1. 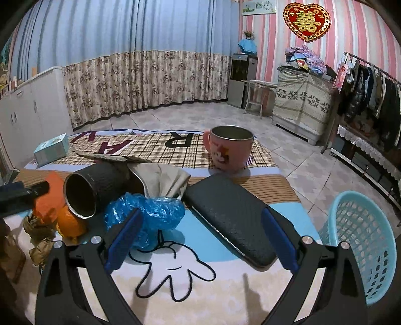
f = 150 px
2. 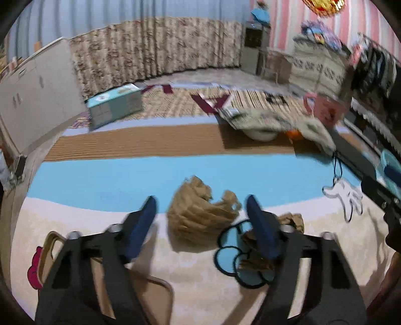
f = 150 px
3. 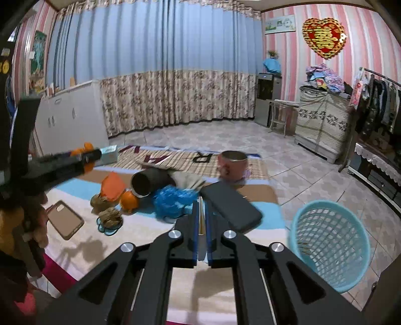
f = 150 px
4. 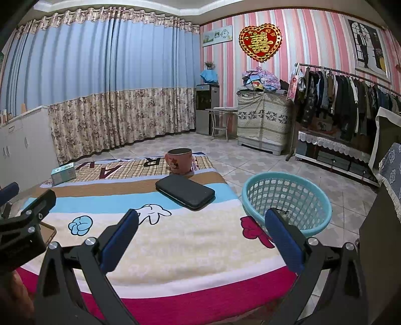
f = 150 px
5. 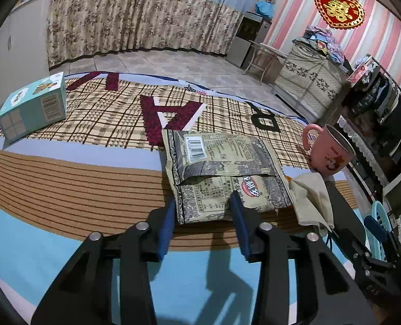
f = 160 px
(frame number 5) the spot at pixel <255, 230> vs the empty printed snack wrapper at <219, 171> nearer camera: the spot at pixel <255, 230>
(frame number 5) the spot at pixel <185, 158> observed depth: 143 millimeters
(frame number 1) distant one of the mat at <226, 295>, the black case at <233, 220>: the black case
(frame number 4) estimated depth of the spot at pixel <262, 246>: 227 millimeters
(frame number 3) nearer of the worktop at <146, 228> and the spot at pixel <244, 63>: the worktop at <146, 228>
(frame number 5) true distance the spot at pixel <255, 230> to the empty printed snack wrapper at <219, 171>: 69 millimeters
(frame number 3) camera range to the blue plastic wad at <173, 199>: 304 millimeters
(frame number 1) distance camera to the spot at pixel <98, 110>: 1776 millimeters
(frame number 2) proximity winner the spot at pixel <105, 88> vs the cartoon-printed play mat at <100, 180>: the cartoon-printed play mat at <100, 180>
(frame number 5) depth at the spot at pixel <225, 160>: 146 millimeters
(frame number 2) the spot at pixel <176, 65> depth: 2083 millimeters
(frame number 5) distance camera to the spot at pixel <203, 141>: 158 millimeters
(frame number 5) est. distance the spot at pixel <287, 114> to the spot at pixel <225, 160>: 1855 millimeters
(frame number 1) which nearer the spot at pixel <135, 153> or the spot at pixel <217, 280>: the spot at pixel <217, 280>
